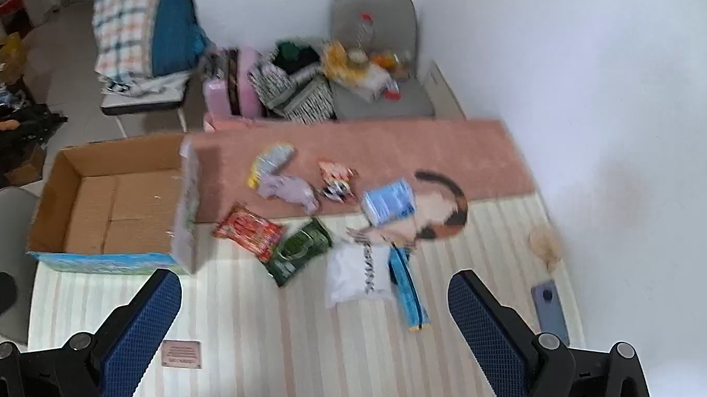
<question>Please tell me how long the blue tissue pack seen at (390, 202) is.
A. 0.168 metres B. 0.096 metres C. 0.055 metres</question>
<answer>B.</answer>
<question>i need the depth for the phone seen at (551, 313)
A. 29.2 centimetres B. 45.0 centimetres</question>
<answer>B.</answer>
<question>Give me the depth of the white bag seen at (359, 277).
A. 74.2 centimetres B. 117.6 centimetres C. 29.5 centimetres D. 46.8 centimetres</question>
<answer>D.</answer>
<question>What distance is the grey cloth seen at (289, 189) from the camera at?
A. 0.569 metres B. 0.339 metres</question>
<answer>A.</answer>
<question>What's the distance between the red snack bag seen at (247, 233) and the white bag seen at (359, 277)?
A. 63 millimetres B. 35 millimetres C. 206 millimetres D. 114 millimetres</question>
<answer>C.</answer>
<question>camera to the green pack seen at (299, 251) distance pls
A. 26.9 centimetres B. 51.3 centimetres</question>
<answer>B.</answer>
